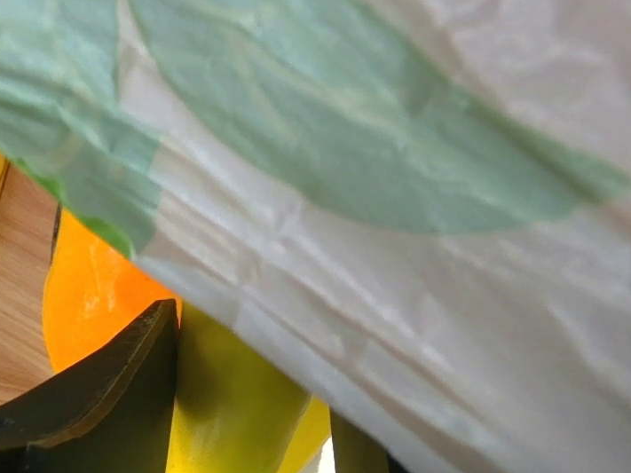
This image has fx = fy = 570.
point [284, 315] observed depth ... 13 centimeters.
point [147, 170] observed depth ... 13 centimeters.
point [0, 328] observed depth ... 31 centimeters.
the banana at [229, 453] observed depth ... 14 centimeters.
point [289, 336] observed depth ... 12 centimeters.
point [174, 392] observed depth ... 13 centimeters.
